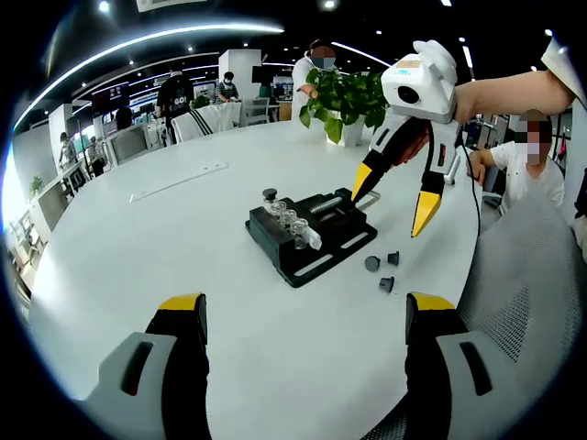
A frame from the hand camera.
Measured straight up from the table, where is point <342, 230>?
0.015 m
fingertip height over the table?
0.067 m
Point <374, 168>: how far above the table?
0.105 m
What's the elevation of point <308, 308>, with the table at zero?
0.000 m
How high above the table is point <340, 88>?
0.218 m
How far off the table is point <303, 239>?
0.035 m
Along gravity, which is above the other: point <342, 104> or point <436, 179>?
point <342, 104>
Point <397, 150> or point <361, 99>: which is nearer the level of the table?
point <397, 150>
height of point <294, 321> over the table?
0.000 m
